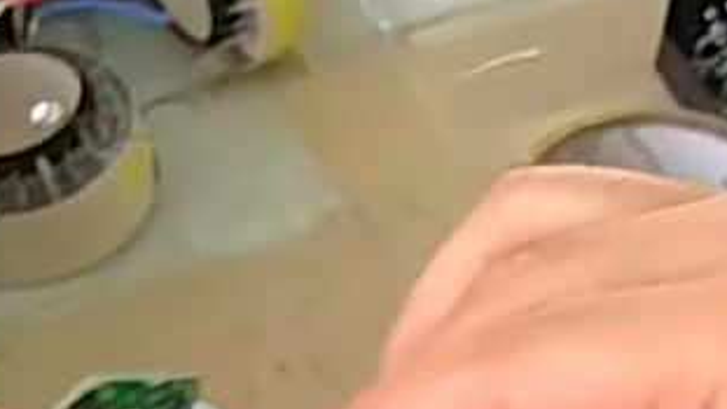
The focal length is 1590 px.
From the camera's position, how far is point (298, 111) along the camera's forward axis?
0.504 meters

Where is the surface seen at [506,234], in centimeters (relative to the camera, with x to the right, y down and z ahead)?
(2.5, 0.5, 28.2)

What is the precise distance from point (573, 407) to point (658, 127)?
20.2 cm

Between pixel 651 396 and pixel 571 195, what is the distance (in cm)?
5.8

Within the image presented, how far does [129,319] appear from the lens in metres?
0.439

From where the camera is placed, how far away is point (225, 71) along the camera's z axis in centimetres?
51.2

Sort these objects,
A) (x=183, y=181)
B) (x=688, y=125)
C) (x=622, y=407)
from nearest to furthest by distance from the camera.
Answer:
(x=622, y=407), (x=688, y=125), (x=183, y=181)

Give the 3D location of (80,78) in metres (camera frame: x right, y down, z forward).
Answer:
(-0.076, -0.034, 0.446)

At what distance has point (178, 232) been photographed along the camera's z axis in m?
0.466

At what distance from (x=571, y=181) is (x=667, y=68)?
228 millimetres

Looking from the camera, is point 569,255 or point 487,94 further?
point 487,94

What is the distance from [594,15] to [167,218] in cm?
16.2

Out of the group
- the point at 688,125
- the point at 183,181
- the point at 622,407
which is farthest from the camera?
the point at 183,181

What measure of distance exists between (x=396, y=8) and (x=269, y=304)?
0.452ft

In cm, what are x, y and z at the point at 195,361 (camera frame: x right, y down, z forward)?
(-4.5, 4.2, 42.9)

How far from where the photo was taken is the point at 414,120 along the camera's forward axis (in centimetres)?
49.7

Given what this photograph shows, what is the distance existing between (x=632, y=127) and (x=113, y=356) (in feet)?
0.500

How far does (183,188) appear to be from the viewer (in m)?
0.480

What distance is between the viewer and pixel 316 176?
0.482 metres

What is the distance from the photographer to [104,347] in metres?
0.432

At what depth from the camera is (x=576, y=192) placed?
0.932 feet

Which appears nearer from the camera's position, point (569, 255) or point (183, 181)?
point (569, 255)

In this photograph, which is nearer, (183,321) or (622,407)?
(622,407)
